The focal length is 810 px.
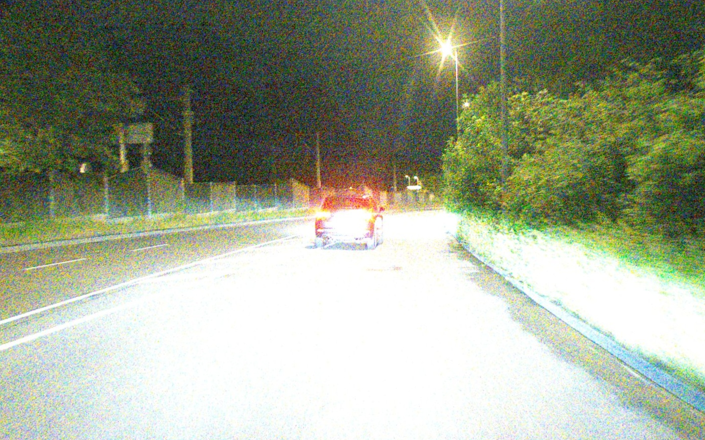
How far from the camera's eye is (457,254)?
74.3 feet

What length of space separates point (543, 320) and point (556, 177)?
464 cm

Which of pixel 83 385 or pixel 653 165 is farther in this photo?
pixel 653 165

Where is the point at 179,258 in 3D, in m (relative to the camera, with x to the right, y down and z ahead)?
(-4.39, 0.91, 20.75)

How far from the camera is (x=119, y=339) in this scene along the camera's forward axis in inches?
347

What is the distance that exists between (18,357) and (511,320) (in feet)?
19.4

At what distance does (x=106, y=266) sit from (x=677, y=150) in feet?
43.1

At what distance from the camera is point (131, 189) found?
111 ft

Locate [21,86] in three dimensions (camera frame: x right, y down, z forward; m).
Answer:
(-10.42, -4.00, 25.66)

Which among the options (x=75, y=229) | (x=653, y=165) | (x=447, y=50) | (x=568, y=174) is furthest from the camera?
(x=447, y=50)

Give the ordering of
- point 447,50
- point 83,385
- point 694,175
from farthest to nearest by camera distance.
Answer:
1. point 447,50
2. point 694,175
3. point 83,385

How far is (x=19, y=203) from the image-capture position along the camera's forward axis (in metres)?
25.7

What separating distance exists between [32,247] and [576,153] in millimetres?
15937

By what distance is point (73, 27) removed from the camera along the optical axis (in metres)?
28.3

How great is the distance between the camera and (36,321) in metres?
10.0

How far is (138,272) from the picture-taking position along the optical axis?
1688 centimetres

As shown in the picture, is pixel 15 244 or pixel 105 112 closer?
pixel 15 244

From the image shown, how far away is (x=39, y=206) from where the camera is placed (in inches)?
1055

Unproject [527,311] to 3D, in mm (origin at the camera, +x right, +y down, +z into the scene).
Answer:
(2453, 1223, 11400)

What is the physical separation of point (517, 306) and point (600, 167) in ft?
11.7

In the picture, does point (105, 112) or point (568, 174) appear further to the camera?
point (105, 112)

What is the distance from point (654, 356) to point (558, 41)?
4948 cm

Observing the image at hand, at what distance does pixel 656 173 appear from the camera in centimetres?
989
